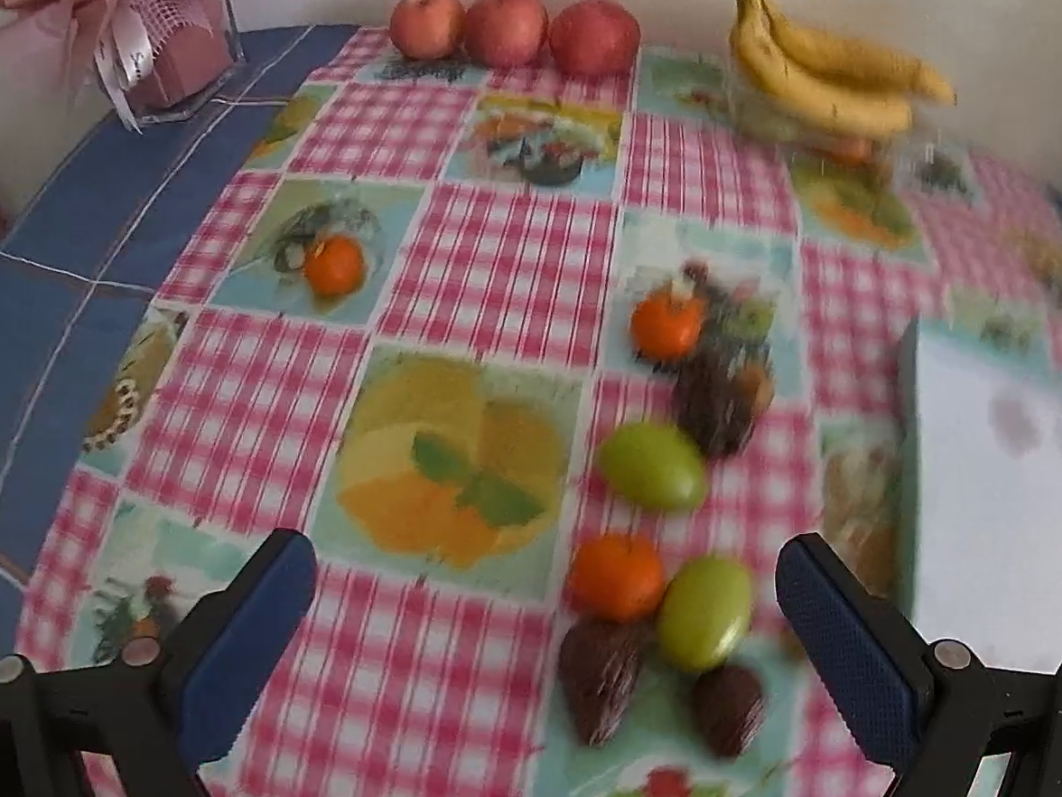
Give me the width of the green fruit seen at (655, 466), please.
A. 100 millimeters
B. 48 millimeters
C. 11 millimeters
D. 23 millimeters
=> B
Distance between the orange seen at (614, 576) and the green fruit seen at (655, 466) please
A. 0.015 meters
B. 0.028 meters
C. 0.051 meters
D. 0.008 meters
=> C
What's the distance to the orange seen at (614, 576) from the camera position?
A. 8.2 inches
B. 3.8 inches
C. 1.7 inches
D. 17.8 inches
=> A
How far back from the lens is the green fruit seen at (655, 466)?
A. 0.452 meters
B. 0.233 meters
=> B
